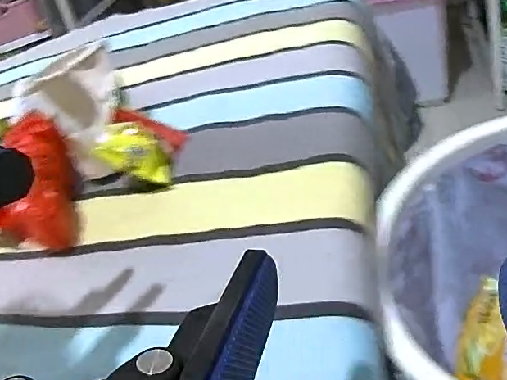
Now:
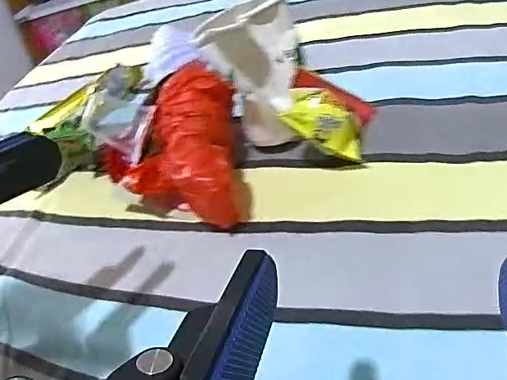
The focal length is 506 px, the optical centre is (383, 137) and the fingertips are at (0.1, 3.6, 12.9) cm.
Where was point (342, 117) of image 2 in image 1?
[149, 146]
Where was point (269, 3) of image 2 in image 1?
[92, 50]
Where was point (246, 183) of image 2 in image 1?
[78, 213]
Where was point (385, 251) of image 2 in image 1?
[177, 259]
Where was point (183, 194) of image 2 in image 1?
[28, 227]
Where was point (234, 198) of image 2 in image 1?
[62, 226]
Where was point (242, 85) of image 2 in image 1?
[66, 126]
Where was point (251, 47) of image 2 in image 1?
[76, 92]
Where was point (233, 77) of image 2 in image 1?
[57, 120]
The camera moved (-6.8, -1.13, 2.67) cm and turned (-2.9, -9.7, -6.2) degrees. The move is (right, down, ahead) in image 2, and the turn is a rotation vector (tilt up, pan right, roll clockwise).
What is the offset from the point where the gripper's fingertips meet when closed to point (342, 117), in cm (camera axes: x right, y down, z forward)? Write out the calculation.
In image 1: (149, 146)
Lens distortion: too large to triangulate
Estimated depth ~ 27.2 cm
Right of the camera = (x - centre x) * depth / focal length = (342 - 383) * 27.2 / 506 = -2.2 cm
Down from the camera = (y - centre y) * depth / focal length = (117 - 137) * 27.2 / 506 = -1.1 cm
Offset = (right, down, depth) - fingertips = (-2.2, -1.1, 27.2) - (0.1, 3.6, 12.9) = (-2.3, -4.7, 14.3) cm
Would the fingertips close on that exact spot? no
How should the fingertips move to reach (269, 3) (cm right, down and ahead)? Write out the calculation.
In image 1: (92, 50)
Lens distortion: too large to triangulate
Estimated depth ~ 29.7 cm
Right of the camera ~ -7.0 cm
Down from the camera ~ -8.2 cm
Offset = (right, down, depth) - fingertips = (-7.0, -8.2, 29.7) - (0.1, 3.6, 12.9) = (-7.1, -11.8, 16.8) cm
Would the fingertips close on that exact spot? no
